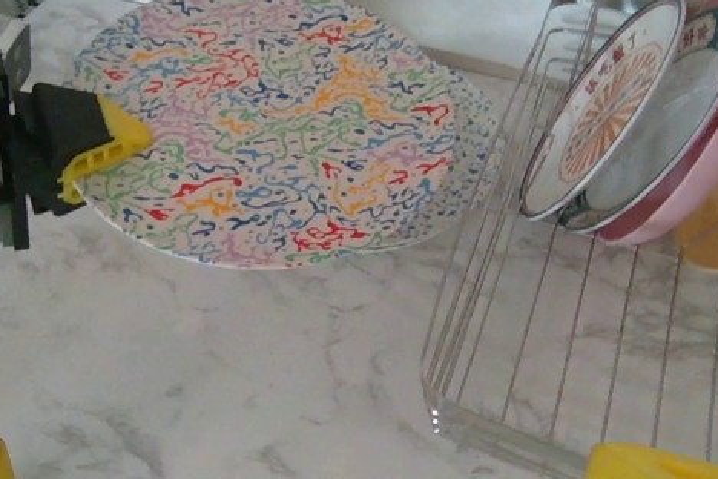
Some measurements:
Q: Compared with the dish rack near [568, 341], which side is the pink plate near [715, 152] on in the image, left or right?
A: Right.
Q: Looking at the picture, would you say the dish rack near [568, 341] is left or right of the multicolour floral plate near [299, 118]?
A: Right.
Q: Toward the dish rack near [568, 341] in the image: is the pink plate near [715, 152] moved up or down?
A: Down.
